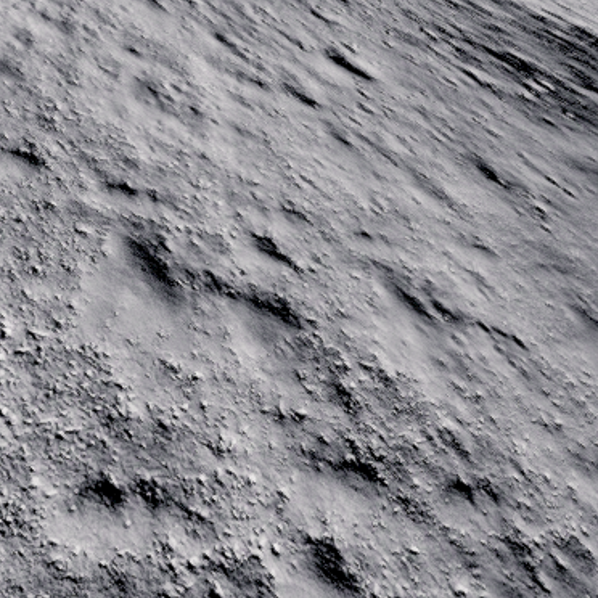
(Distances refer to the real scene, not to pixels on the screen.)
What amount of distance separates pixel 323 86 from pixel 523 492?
931 centimetres

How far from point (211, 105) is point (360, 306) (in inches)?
194

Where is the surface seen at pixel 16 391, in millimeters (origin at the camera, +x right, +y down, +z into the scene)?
(-2756, 876, 4944)

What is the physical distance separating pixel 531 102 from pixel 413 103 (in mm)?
5826

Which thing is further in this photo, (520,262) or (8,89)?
(520,262)

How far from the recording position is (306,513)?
18.7ft

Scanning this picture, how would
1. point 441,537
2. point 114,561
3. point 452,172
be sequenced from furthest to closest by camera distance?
point 452,172
point 441,537
point 114,561

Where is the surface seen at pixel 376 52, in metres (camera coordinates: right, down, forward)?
(2.35, -7.55, 15.01)

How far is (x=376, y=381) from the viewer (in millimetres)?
7138

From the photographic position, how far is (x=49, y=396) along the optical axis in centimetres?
507

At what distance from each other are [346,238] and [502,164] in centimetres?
665

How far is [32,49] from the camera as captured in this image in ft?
26.4

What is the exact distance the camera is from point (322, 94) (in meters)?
11.8

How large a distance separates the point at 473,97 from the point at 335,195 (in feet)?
28.8

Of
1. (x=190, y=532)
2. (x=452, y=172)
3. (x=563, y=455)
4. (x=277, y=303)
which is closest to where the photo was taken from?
(x=190, y=532)

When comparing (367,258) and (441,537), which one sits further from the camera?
(367,258)

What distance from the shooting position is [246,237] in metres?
7.73

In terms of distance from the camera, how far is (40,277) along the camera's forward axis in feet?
18.8

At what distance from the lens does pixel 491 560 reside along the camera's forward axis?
20.8 feet

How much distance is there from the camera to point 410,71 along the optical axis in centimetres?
1503

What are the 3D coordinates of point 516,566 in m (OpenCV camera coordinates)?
(2.36, 2.88, 6.42)

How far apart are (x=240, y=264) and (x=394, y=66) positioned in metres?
10.5

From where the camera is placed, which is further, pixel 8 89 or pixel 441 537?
pixel 8 89
